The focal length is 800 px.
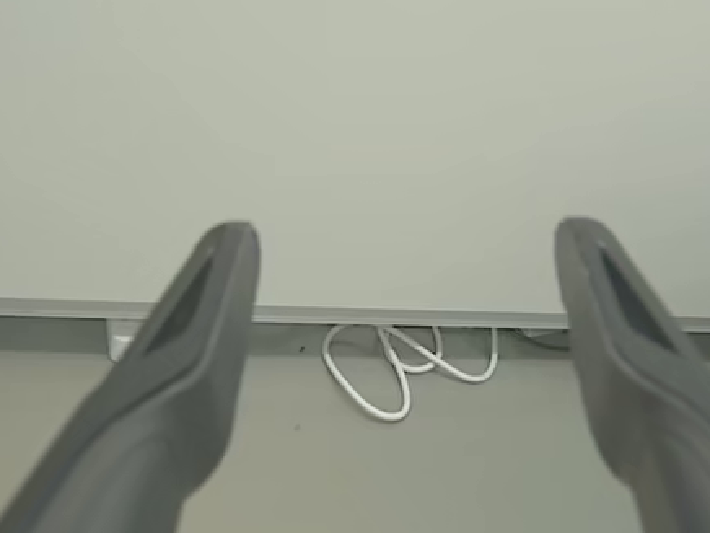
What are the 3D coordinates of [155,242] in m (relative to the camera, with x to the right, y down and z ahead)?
(-0.190, -0.025, 0.788)

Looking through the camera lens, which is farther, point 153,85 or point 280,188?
point 280,188

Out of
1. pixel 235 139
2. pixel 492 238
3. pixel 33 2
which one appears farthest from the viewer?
pixel 492 238

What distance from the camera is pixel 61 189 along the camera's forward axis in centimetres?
75.2

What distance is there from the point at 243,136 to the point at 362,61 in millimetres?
130

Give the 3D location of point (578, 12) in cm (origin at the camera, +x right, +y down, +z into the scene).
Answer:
(20.1, -22.7, 67.9)

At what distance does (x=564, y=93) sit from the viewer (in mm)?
723

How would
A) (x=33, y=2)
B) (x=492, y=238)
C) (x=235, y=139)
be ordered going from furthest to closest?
(x=492, y=238), (x=235, y=139), (x=33, y=2)

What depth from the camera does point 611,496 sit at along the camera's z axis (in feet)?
2.53

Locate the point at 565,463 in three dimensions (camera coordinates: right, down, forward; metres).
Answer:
(0.212, 0.197, 0.802)

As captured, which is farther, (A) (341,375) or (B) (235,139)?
(A) (341,375)

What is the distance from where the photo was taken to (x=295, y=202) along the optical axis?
774 millimetres

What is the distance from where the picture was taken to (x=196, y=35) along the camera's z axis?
2.217 feet

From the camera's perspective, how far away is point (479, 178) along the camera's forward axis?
769 millimetres

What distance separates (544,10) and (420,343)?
0.42 m

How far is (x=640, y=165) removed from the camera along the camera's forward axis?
773 millimetres

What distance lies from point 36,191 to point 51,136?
0.194 ft

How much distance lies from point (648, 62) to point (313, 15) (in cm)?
31.5

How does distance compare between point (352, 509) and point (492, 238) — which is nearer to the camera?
point (352, 509)

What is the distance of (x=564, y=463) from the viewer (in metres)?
0.80

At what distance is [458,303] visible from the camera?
2.802 feet

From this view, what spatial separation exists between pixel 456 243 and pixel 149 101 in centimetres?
32.7

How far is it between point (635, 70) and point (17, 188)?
582 millimetres
